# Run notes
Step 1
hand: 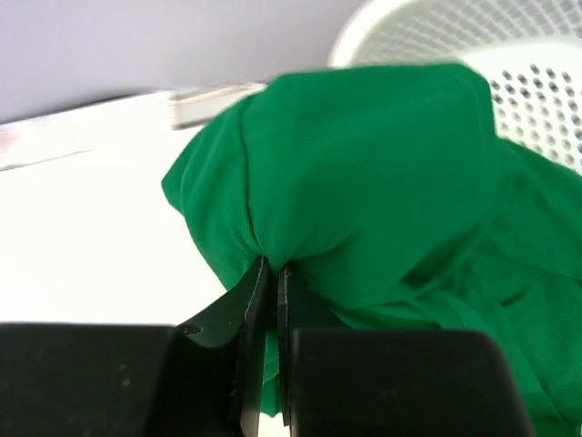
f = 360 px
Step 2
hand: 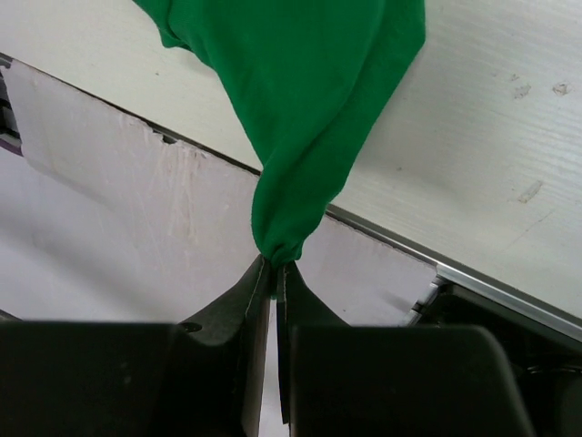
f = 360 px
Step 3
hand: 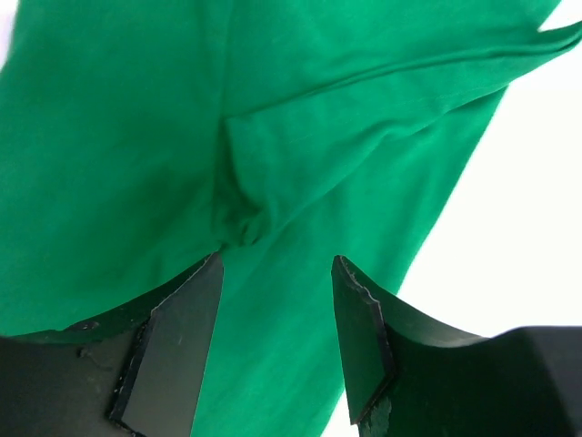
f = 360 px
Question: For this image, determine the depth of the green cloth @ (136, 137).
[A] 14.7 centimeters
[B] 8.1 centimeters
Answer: A

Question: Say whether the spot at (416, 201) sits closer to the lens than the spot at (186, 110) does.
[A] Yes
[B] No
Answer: B

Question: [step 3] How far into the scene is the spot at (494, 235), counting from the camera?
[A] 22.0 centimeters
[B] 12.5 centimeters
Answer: A

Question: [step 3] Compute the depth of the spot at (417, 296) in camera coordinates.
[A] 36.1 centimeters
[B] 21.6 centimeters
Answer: B

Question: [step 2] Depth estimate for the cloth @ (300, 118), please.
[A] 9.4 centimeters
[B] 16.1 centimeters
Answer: B

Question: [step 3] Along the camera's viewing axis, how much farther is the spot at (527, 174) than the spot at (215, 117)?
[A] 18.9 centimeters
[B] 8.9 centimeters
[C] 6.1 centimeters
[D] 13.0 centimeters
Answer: C

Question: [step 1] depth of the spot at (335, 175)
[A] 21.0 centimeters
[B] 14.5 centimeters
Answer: B

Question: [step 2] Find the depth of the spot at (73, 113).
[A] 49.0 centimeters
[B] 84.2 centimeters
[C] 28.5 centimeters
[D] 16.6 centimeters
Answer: C

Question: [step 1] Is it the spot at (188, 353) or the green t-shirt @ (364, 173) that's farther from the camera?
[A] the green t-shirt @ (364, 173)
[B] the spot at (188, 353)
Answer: A

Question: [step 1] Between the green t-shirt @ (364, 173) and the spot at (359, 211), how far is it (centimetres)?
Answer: 1.6 centimeters

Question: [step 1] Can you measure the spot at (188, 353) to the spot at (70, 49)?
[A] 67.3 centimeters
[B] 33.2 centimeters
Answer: B

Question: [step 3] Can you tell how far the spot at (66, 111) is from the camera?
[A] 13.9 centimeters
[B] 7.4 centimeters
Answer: A

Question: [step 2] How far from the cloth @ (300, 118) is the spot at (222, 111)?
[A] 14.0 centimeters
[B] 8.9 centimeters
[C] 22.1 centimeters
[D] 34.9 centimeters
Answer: B

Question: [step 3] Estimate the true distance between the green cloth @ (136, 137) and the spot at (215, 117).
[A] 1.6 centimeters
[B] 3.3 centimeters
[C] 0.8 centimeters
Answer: B

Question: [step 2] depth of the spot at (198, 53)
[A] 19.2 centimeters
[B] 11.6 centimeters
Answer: A

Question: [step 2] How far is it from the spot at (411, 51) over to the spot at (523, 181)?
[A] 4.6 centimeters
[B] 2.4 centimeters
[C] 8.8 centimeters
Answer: C

